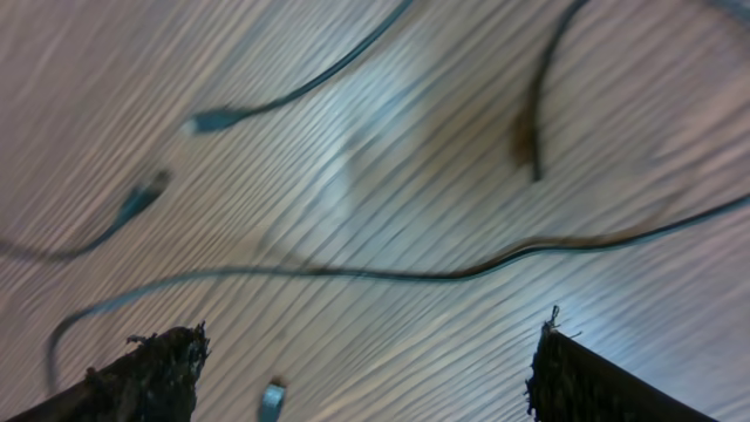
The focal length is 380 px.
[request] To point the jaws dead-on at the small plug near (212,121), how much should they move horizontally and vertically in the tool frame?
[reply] 9.8 centimetres to the left, 2.4 centimetres up.
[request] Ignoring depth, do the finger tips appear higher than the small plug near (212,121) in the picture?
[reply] No.
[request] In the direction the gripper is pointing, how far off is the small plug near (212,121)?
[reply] 15.9 centimetres.
